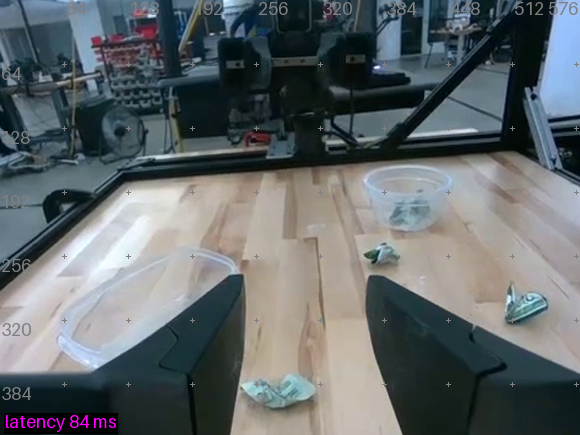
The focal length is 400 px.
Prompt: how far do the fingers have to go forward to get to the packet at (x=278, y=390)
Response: approx. 123 millimetres

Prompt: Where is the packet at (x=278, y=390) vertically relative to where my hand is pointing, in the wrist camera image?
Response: 148 millimetres down

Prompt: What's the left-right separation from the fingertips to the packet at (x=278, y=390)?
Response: 5 millimetres to the left

